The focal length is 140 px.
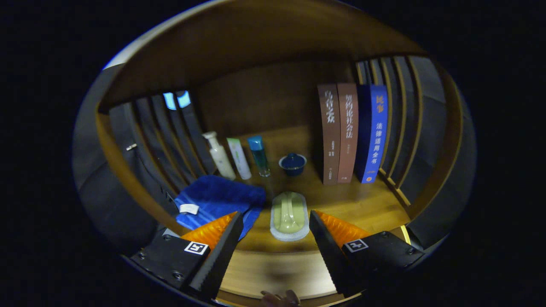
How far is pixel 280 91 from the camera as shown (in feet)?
1.21

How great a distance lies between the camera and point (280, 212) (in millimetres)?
242

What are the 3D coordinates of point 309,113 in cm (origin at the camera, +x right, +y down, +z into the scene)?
(10.1, -16.0, 39.7)

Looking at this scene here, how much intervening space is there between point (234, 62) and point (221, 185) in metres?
0.34

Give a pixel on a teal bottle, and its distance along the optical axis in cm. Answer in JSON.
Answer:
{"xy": [259, 155], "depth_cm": 38.0}

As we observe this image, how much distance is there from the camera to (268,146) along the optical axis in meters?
0.47

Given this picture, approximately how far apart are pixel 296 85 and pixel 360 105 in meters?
0.20

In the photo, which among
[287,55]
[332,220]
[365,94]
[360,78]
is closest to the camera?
[332,220]

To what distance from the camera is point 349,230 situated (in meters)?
0.09

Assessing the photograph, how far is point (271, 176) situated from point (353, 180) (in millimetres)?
236

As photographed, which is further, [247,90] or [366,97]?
[247,90]

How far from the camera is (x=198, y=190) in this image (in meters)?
0.29

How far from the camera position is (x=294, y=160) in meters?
0.38

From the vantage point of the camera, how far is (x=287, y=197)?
0.26m

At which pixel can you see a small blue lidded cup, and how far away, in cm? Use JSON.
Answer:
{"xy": [292, 163], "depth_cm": 36.8}

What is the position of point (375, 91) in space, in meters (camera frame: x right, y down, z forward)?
(0.188, -0.148, 0.184)

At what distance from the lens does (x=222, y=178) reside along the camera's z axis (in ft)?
1.07

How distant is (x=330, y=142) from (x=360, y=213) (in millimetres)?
186

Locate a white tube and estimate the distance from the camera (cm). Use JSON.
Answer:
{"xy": [239, 158], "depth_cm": 38.5}

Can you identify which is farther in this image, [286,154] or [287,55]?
[286,154]

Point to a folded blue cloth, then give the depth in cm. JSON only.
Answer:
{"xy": [219, 199], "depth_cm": 26.5}

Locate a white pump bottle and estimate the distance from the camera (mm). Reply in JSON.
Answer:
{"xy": [219, 155], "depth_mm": 379}

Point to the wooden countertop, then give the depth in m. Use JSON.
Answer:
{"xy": [358, 204], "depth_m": 0.254}
